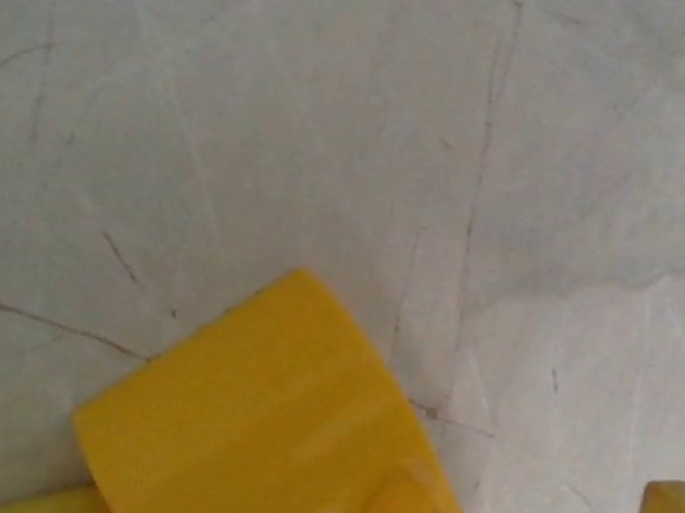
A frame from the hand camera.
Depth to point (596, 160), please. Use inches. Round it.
About 4 in.

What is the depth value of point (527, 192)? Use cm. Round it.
About 10 cm.

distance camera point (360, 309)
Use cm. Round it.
About 10 cm.

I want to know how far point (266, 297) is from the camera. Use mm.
About 90 mm.

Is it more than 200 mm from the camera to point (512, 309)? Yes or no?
No.

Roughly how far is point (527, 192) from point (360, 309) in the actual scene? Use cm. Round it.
About 3 cm.

